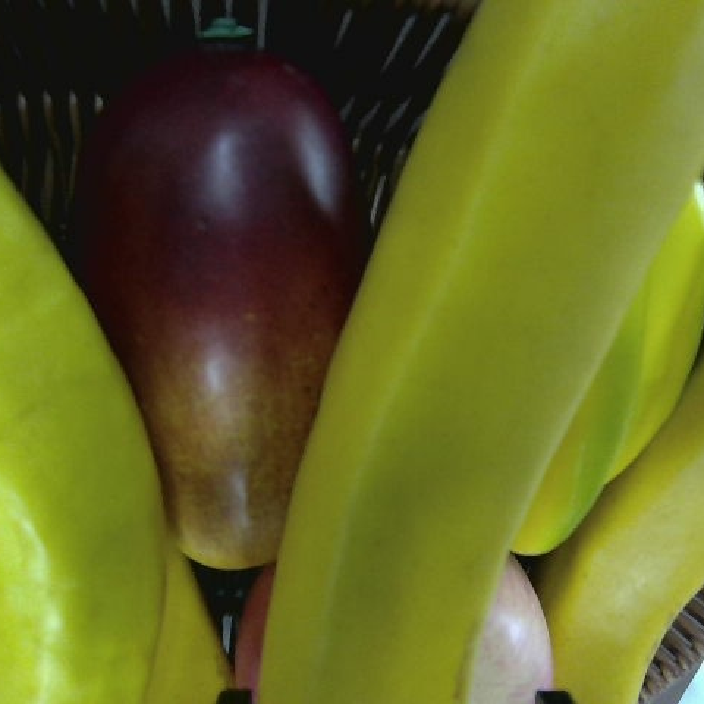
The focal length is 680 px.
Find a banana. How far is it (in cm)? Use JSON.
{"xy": [565, 140], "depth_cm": 8.6}
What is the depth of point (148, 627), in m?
0.139
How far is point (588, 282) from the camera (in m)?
0.094
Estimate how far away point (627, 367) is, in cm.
13.3
